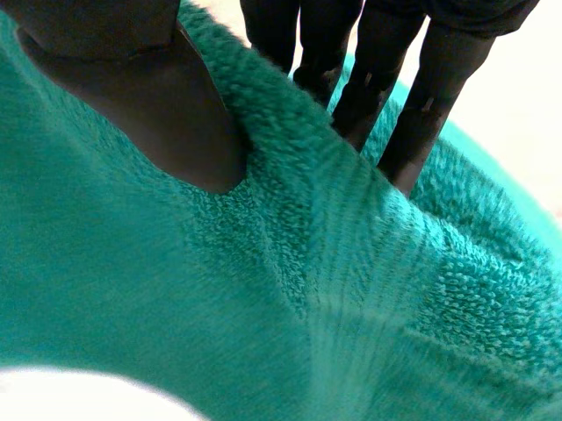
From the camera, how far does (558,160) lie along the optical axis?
53.8 centimetres

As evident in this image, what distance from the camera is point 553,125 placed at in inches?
21.39
